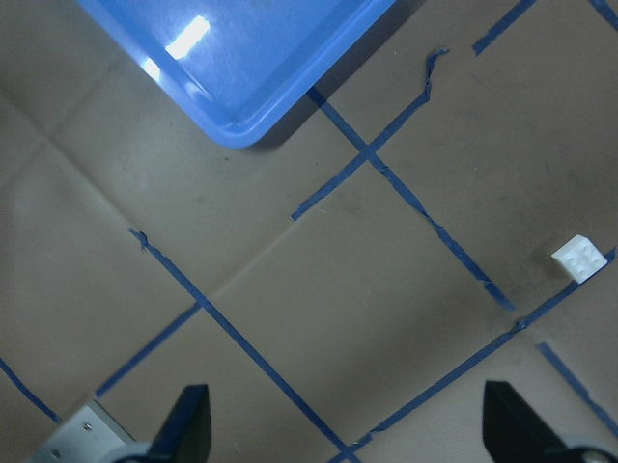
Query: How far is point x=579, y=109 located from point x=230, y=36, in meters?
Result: It's about 0.341 meters.
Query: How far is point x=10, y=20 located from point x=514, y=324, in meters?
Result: It's about 0.613 meters.
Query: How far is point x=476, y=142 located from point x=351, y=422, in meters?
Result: It's about 0.330 meters.
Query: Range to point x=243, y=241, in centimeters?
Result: It's 48.0 centimeters away.
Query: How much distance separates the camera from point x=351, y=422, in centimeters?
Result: Estimated at 50.4 centimeters.
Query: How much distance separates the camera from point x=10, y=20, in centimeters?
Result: Looks like 46.6 centimeters.
